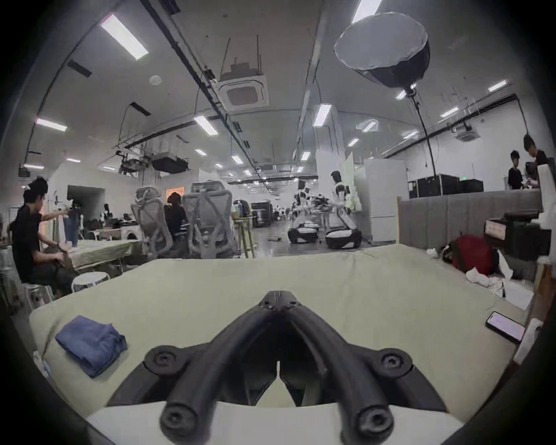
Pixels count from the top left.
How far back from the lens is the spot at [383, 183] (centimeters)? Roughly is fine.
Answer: 282 cm
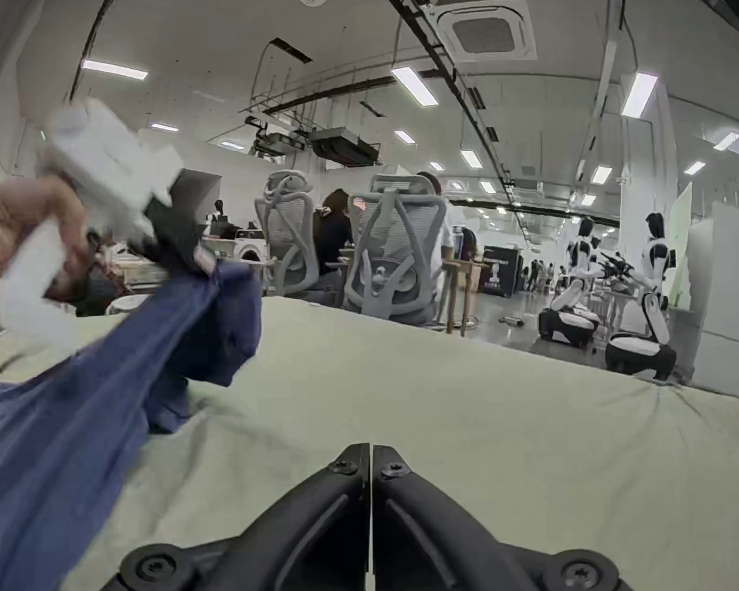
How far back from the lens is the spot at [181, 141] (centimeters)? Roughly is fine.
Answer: 520 cm
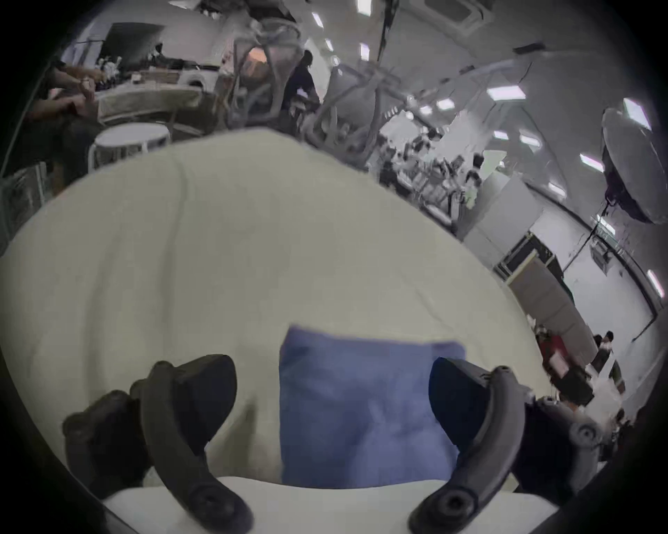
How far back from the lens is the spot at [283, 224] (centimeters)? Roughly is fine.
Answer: 34 cm
